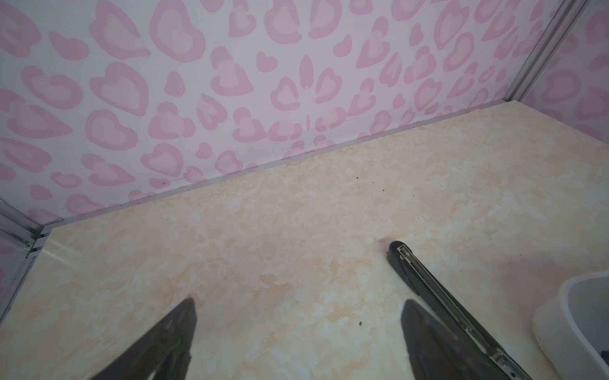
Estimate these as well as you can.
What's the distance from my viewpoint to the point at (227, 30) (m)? Approx. 0.325 meters.
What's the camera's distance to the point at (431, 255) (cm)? Approx. 31.8 centimeters.
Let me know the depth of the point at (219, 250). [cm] Approx. 35.0 centimeters.
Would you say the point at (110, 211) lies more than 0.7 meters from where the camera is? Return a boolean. False
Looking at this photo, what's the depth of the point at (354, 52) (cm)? Approx. 40.3 centimeters.
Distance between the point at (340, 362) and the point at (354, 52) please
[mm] Approx. 461 millimeters.
